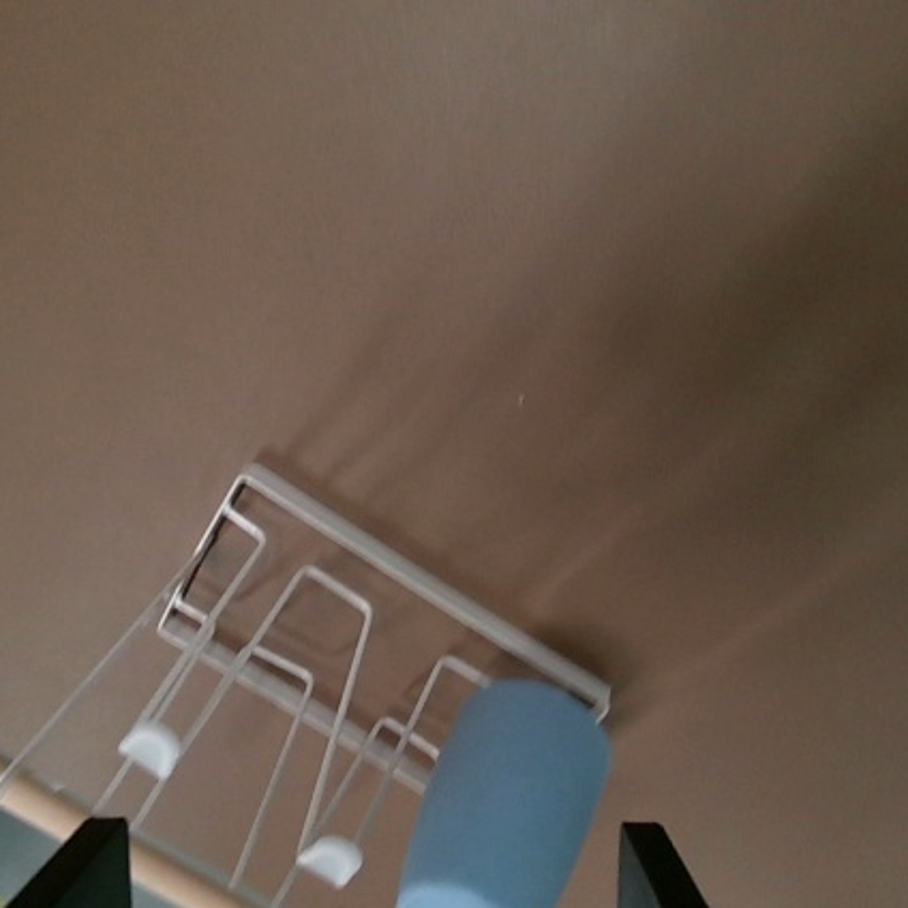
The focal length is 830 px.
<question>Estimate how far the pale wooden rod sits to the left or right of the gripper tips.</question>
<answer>Left 9.2 centimeters</answer>
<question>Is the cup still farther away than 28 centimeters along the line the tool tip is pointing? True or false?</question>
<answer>False</answer>
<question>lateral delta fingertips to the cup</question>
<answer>Right 4.1 centimeters</answer>
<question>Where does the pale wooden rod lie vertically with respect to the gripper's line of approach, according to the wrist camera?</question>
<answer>Down 8.8 centimeters</answer>
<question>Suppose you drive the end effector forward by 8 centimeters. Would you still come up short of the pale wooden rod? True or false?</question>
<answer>True</answer>
